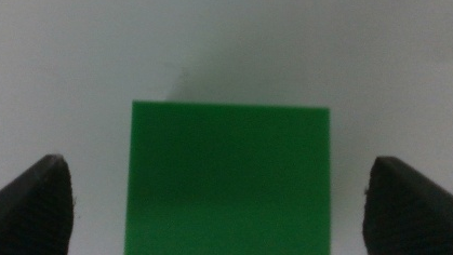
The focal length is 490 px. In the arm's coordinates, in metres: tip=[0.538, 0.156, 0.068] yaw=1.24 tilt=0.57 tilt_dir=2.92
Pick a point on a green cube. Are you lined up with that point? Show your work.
Green cube: pixel (228, 177)
Going straight down, the gripper lands at: (217, 192)
Error right in the image ≈ 0.004 m
Error up in the image ≈ 0.004 m
Image right, in the arm's axes = (cos(yaw), sin(yaw)) = (cos(1.24), sin(1.24)) = (0.325, 0.946)
Image up, in the arm's axes = (-sin(yaw), cos(yaw)) = (-0.946, 0.325)
Move = error right * image right + error up * image up = 0.004 * (0.325, 0.946) + 0.004 * (-0.946, 0.325) = (-0.002, 0.005) m
Target = tip + move = (0.538, 0.156) + (-0.002, 0.005) = (0.536, 0.161) m
Length of the move = sqrt((-0.002)^2 + 0.005^2) = 0.005 m
Lined up (within 0.02 m)? 0.005 < 0.02, so yes
